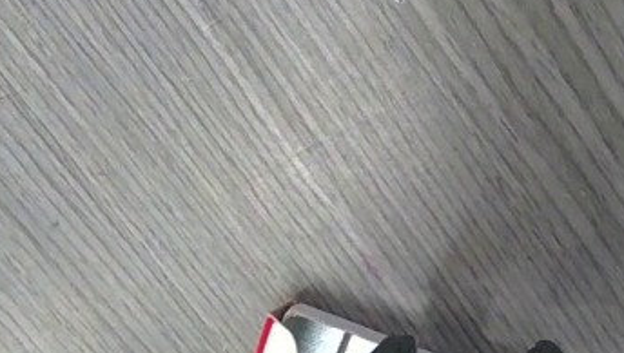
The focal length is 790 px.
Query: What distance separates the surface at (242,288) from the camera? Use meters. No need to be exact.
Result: 0.17 meters
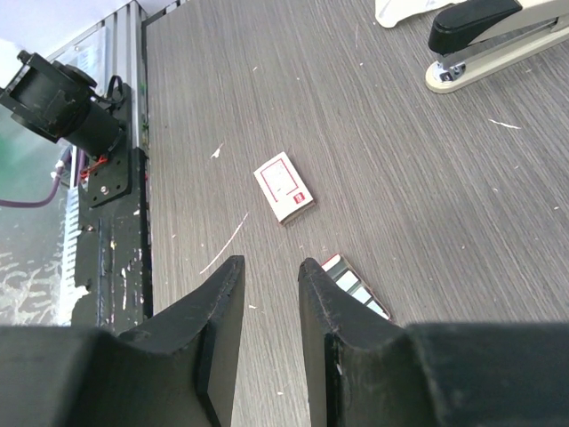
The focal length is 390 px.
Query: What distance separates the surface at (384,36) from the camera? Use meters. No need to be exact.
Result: 0.42 meters
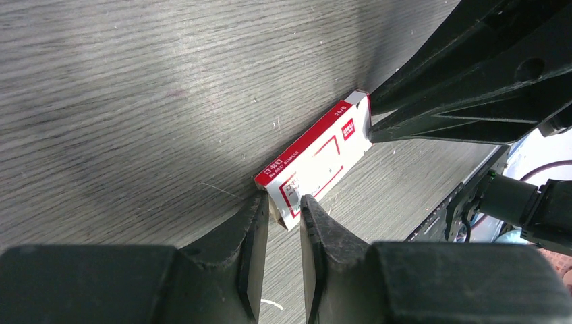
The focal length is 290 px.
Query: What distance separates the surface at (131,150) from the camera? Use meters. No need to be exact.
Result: 0.10 meters
